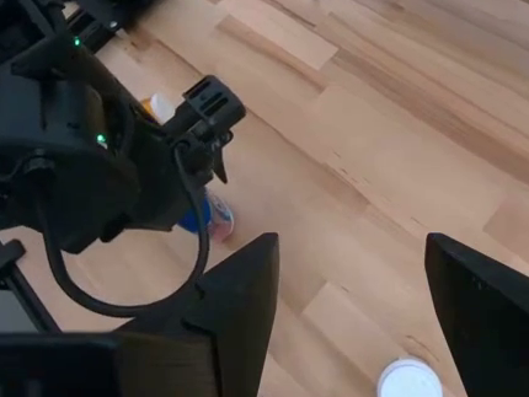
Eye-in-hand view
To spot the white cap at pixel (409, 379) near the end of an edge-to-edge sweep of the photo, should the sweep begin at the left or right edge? left
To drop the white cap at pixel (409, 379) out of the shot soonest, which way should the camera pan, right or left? left
